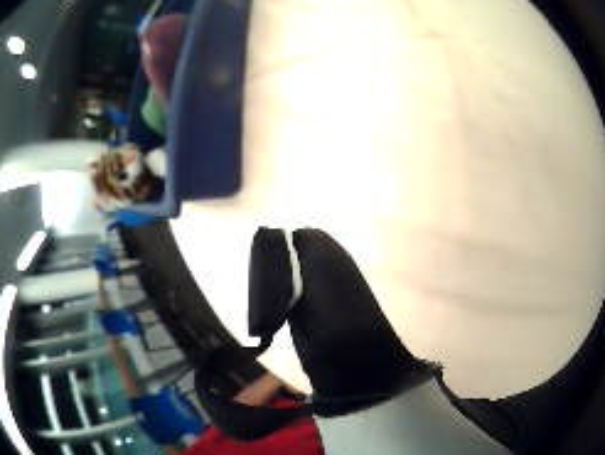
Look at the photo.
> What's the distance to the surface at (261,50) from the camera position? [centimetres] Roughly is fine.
approx. 16 centimetres
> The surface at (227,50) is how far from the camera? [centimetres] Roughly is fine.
approx. 14 centimetres
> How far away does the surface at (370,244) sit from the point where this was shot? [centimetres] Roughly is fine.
approx. 16 centimetres
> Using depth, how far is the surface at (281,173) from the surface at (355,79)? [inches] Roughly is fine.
approx. 4 inches
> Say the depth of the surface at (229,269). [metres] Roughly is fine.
approx. 0.24 metres
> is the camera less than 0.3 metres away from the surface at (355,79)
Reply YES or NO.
YES
